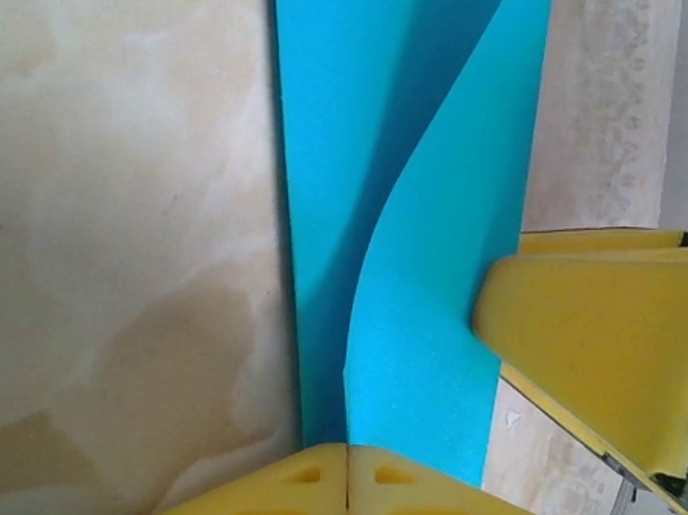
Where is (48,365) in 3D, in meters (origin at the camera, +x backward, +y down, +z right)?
(-0.060, 0.011, -0.030)

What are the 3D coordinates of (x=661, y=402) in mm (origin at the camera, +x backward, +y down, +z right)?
(-87, 21, 46)

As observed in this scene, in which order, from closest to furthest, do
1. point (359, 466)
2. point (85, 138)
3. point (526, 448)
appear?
point (85, 138) → point (359, 466) → point (526, 448)

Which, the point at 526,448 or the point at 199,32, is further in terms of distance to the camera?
the point at 526,448

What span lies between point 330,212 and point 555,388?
0.149 feet

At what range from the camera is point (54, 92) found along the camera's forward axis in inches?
2.25

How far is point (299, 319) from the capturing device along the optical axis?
9.1cm

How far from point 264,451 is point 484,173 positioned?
2.32 inches

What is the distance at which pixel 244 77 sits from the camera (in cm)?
7.8

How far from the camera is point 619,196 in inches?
13.81

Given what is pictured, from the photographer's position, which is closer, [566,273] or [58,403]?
[58,403]

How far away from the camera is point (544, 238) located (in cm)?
14.3

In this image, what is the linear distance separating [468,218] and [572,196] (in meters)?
0.16

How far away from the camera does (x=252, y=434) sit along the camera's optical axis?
8.9cm

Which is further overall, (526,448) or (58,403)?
(526,448)

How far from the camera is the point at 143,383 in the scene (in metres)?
0.07

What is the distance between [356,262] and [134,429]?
1.65 inches

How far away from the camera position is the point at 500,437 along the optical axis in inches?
7.78

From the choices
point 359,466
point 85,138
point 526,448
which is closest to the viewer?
point 85,138

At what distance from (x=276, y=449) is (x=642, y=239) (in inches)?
4.02

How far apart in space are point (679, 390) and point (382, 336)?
0.04m

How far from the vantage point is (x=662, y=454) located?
8.6 centimetres

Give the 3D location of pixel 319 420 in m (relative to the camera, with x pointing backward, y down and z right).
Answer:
(-0.096, 0.026, -0.004)
